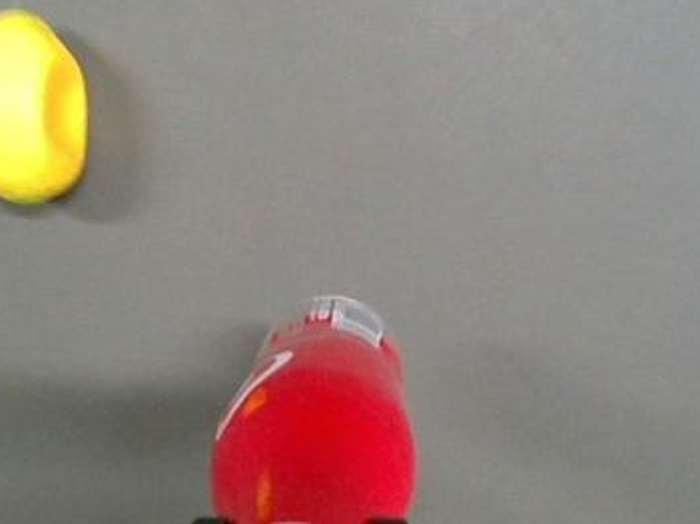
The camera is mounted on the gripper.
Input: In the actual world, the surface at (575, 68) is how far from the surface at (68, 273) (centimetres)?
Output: The distance is about 27.5 cm.
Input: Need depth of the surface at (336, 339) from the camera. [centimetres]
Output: The camera is 22.5 cm from the surface at (336, 339).
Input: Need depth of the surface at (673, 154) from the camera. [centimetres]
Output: Roughly 39.4 cm.
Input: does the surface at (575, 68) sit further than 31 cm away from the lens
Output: yes
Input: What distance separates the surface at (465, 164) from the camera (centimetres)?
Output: About 39.0 cm from the camera.
